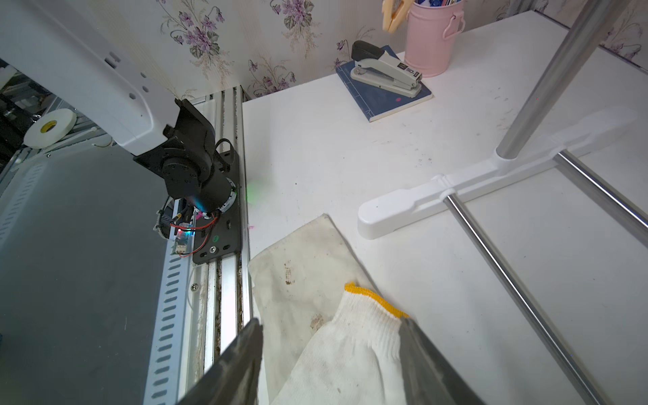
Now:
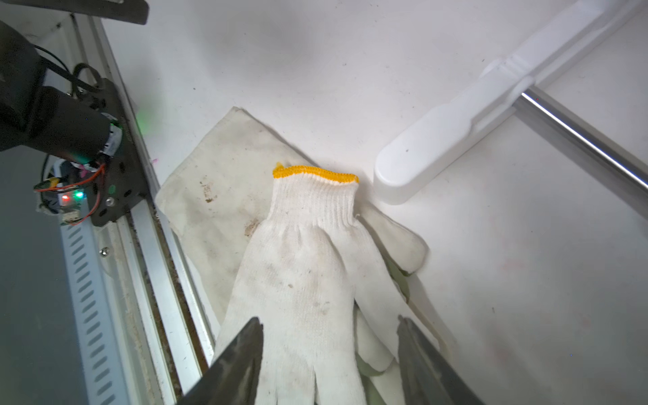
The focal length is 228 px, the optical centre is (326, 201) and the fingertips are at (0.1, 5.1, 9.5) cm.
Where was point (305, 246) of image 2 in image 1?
[356, 359]
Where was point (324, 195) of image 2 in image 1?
[382, 324]
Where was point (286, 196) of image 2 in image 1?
[351, 310]
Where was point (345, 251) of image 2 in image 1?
[387, 380]
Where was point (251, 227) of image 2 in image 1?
[316, 322]
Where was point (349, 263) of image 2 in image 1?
[388, 392]
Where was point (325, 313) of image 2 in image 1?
out of view
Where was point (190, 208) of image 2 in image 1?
[274, 285]
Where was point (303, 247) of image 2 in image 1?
[354, 359]
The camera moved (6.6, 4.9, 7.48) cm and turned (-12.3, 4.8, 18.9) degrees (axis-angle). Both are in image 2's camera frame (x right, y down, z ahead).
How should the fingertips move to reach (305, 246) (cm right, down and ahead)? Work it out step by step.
In image 1: (356, 359)
Lens distortion: small
Without the rotation = (356, 359) rotated by (12.3, -4.8, -18.9) degrees = (371, 282)
Disparity in x = 371 - 305 = 66 px
Pixels from centre = 371 - 326 = 45 px
Depth = (focal length * move right - pixels from centre * move ahead) / disparity = (228 * 6.6 - 45 * 7.48) / 66 = (1504.8 - 336.6) / 66 = 1168.2 / 66 = 17.7 cm
Right of the camera: about -1.6 cm
Down from the camera: about 3.3 cm
From the fingertips = (right, down, depth) - fingertips = (-1.6, 3.3, 17.7) - (0.1, 5.1, 9.5) = (-1.7, -1.8, 8.2) cm
Between the fingers? no
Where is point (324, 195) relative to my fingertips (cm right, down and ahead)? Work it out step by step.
In image 1: (382, 324)
Lens distortion: small
Without the rotation = (382, 324) rotated by (12.3, -4.8, -18.9) degrees = (384, 247)
Disparity in x = 384 - 324 = 60 px
Pixels from centre = 384 - 326 = 58 px
Depth = (focal length * move right - pixels from centre * move ahead) / disparity = (228 * 6.6 - 58 * 7.48) / 60 = (1504.8 - 433.84) / 60 = 1070.96 / 60 = 17.8 cm
Right of the camera = (x - centre x) * depth / focal length = (324 - 326) * 17.8 / 228 = -0.2 cm
Down from the camera = (y - centre y) * depth / focal length = (195 - 201) * 17.8 / 228 = -0.5 cm
From the fingertips = (right, down, depth) - fingertips = (-0.2, -0.5, 17.8) - (0.1, 5.1, 9.5) = (-0.3, -5.6, 8.3) cm
Between the fingers? no
